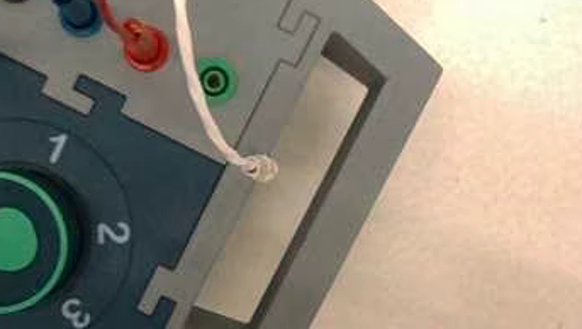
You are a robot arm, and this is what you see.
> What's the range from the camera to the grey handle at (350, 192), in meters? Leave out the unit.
0.231
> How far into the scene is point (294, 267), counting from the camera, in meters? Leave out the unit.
0.229
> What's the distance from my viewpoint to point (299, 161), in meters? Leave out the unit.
0.315
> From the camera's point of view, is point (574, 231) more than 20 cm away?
Yes
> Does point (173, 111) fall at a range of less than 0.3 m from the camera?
Yes
